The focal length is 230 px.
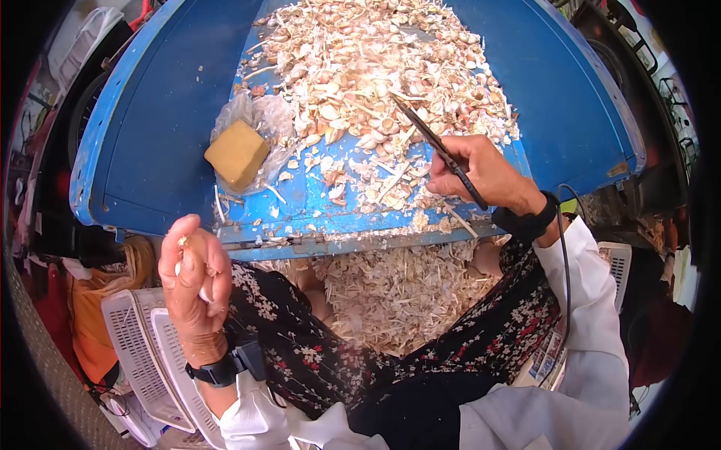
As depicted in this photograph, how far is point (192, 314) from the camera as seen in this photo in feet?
0.493

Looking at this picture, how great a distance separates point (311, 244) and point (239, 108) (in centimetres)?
26.4

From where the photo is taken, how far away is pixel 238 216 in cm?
34.3

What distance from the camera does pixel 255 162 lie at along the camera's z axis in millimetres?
336

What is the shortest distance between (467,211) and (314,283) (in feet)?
1.485

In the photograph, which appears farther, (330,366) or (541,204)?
(330,366)

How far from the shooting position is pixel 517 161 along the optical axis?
36.0 centimetres

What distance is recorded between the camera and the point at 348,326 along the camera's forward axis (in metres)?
0.619

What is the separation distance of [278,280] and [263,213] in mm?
110

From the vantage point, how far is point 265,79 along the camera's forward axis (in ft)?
1.323

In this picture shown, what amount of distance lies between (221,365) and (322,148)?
34.5 centimetres

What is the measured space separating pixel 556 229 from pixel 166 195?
0.481 m

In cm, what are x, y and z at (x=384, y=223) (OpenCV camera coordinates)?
(4.3, 1.3, 33.6)

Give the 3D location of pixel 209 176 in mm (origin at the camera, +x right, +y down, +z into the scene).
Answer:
(-250, -65, 339)

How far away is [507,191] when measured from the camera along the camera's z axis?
0.209m

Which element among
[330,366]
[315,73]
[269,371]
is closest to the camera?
[269,371]

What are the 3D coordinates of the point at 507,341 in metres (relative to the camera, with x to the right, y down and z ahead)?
(0.242, 0.202, 0.264)

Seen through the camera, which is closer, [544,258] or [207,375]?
[207,375]

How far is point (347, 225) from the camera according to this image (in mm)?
336

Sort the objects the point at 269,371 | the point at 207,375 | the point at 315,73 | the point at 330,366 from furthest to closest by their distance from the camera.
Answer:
the point at 315,73 > the point at 330,366 > the point at 269,371 > the point at 207,375

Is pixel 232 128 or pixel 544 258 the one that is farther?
pixel 232 128

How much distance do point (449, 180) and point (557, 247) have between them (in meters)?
0.161

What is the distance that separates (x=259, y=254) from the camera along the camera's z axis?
328mm
